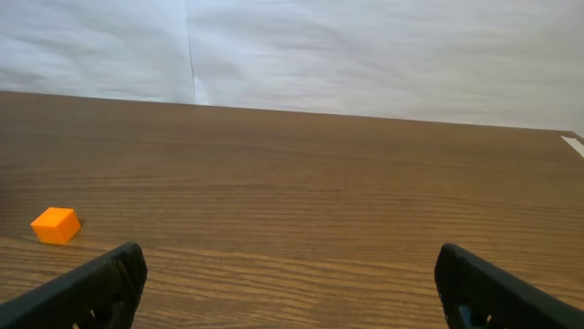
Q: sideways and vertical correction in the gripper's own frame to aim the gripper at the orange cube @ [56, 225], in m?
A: 0.240 m to the left, 0.119 m down
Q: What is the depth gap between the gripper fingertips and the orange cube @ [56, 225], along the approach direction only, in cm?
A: 15.8 cm
